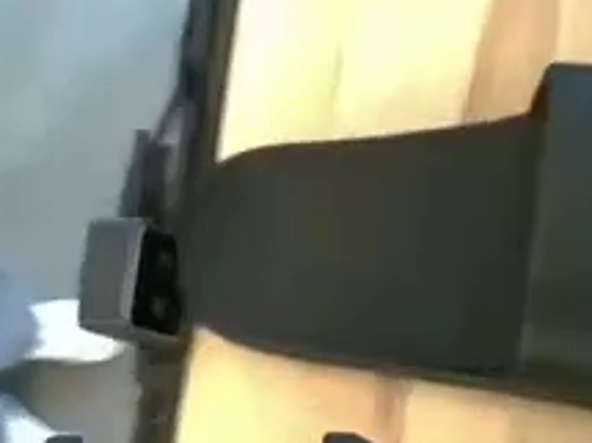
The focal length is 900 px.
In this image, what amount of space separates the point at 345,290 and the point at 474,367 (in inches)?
2.23

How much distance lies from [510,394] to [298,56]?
0.167 m

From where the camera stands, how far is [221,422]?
1.216 ft

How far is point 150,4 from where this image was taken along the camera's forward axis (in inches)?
58.78

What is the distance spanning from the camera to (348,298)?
355 millimetres

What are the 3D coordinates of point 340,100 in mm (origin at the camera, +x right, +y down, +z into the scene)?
(16, -49, 388)

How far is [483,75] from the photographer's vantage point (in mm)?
369

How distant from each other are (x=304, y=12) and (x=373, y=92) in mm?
51

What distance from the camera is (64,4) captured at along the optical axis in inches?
61.71

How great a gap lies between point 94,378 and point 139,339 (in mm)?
979

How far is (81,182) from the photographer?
4.793ft

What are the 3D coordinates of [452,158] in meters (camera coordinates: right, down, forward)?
(0.056, -0.022, 0.354)

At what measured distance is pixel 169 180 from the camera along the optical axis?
1.279 ft

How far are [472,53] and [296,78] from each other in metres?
0.072

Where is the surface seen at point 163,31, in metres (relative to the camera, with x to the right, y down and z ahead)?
(-0.219, -0.305, 1.468)

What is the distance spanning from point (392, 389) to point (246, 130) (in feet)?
0.424

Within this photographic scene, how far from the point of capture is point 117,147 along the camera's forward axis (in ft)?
4.756

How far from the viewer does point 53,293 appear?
143.0 centimetres
